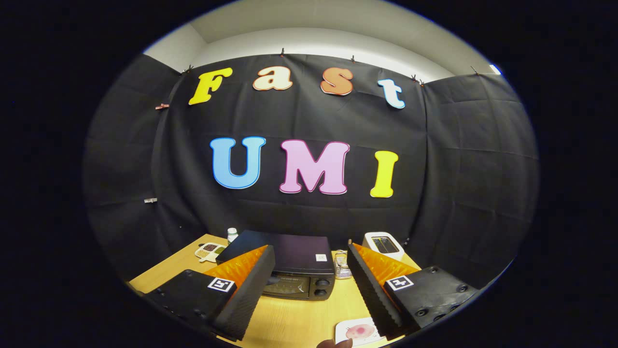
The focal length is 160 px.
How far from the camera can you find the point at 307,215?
865 millimetres

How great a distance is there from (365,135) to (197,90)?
4.040 ft

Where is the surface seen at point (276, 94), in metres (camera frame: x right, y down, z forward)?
(-0.218, -0.587, 0.790)

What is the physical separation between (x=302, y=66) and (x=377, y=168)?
0.916 metres

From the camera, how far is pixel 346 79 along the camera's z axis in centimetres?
82.3

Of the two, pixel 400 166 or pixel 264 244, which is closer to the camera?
pixel 264 244

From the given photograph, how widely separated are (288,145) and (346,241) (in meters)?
0.738

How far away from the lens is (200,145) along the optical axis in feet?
2.530

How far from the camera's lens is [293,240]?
52.0 centimetres

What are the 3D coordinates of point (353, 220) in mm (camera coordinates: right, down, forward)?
(237, 270, 892)

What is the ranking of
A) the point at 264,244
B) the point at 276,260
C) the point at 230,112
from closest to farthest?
the point at 276,260
the point at 264,244
the point at 230,112

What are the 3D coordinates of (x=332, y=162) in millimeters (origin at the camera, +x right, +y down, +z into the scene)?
(105, -114, 853)

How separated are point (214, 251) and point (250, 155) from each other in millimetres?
630

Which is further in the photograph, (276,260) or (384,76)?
(384,76)

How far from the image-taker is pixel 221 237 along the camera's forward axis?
0.831 m

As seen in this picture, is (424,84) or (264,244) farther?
(424,84)

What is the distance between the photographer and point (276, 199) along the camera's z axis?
2.770 feet

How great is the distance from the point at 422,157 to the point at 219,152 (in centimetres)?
130.7

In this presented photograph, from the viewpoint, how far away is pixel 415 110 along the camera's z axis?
2.874ft

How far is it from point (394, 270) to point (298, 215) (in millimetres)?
805

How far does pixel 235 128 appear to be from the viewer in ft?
2.579

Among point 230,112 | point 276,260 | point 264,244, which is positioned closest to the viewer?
point 276,260

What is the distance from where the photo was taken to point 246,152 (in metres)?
0.807
